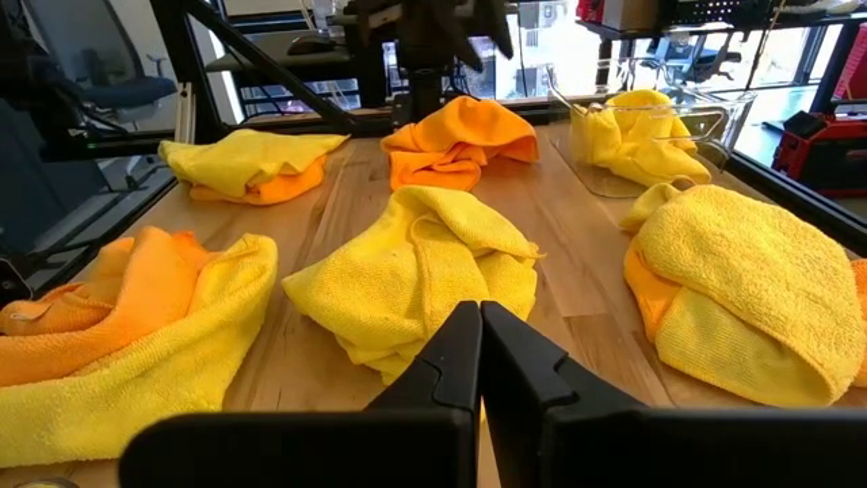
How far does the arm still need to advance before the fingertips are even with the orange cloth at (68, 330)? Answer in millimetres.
127 mm

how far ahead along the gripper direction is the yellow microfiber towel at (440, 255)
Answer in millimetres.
193 mm

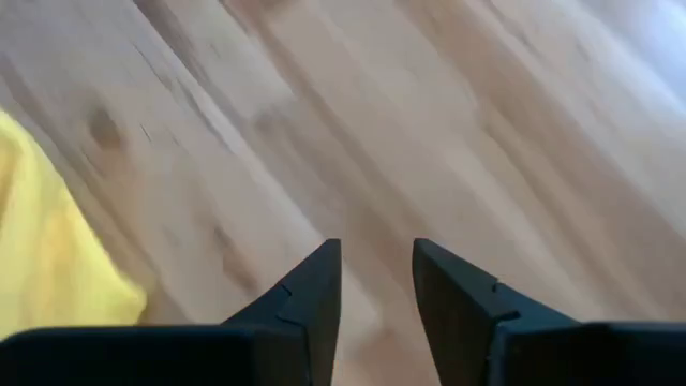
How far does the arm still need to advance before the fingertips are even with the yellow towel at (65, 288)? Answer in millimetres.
57 mm

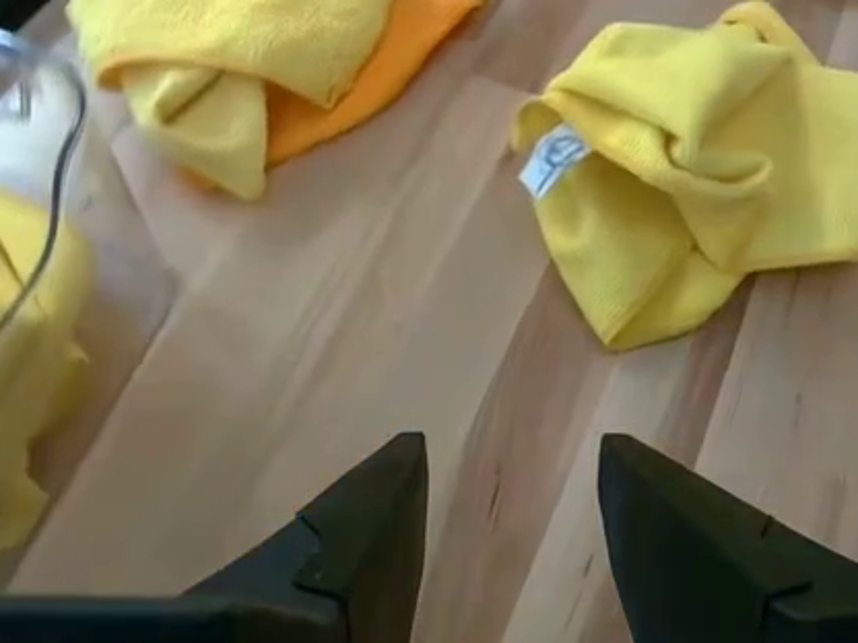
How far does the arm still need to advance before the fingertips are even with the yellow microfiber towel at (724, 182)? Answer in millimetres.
177 mm

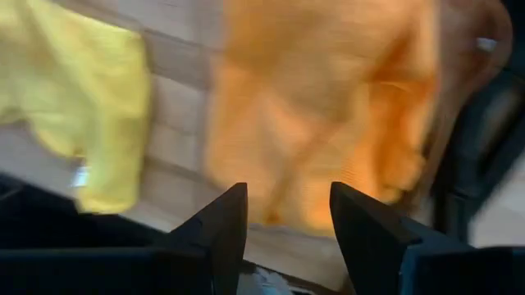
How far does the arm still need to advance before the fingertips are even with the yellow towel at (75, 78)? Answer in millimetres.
128 mm

